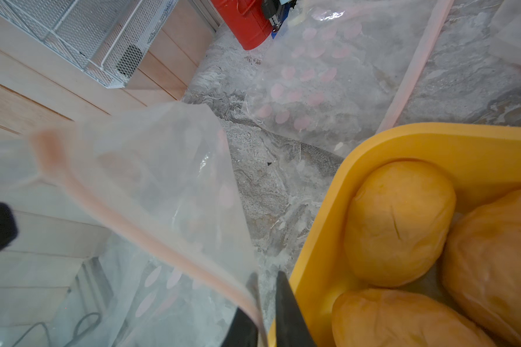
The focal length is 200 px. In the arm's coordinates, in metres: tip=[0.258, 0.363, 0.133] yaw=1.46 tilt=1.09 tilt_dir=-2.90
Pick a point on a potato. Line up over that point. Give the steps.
Potato: pixel (401, 208)
Spot straight below the gripper: (321, 287)
Offset right in the image ≈ 0.064 m
Offset up in the image ≈ 0.041 m
Image right, in the arm's axes = (cos(yaw), sin(yaw)) = (cos(1.46), sin(1.46)) = (0.111, 0.994)
Image up, in the arm's axes = (-sin(yaw), cos(yaw)) = (-0.994, 0.111)
Move = offset right · image right + offset up · image up = 0.064 · (0.111, 0.994) + 0.041 · (-0.994, 0.111) = (-0.034, 0.068) m
New position = tip + move = (0.258, 0.363) + (-0.034, 0.068) = (0.224, 0.431) m
Length of the move = √((-0.034)² + 0.068²) = 0.076 m
Already lined up (within 0.02 m)? 0.076 ≥ 0.02, so no
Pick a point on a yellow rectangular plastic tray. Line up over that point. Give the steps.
Yellow rectangular plastic tray: pixel (493, 159)
Spot straight below the gripper: (321, 287)
Offset right in the image ≈ 0.118 m
Offset up in the image ≈ 0.062 m
Image right, in the arm's axes = (cos(yaw), sin(yaw)) = (cos(1.46), sin(1.46)) = (0.111, 0.994)
Image up, in the arm's axes = (-sin(yaw), cos(yaw)) = (-0.994, 0.111)
Move = offset right · image right + offset up · image up = 0.118 · (0.111, 0.994) + 0.062 · (-0.994, 0.111) = (-0.049, 0.124) m
New position = tip + move = (0.258, 0.363) + (-0.049, 0.124) = (0.209, 0.487) m
Length of the move = √((-0.049)² + 0.124²) = 0.133 m
Already lined up (within 0.02 m)? 0.133 ≥ 0.02, so no
